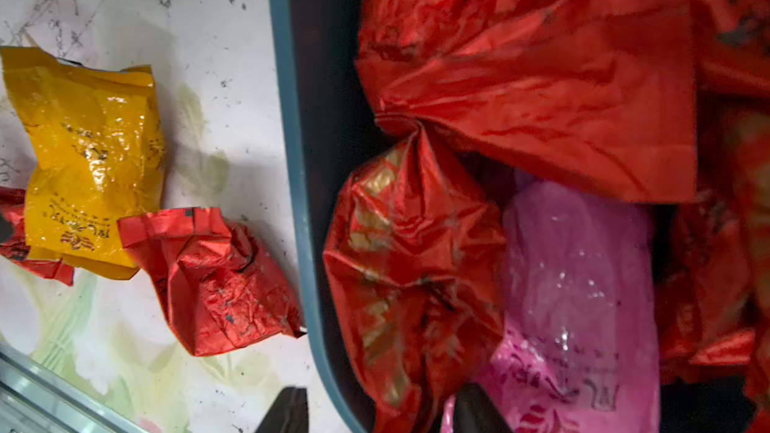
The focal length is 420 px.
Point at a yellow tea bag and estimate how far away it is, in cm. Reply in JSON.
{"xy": [87, 113], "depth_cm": 17.6}
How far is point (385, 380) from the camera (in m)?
0.111
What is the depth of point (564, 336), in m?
0.107
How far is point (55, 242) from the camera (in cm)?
20.7
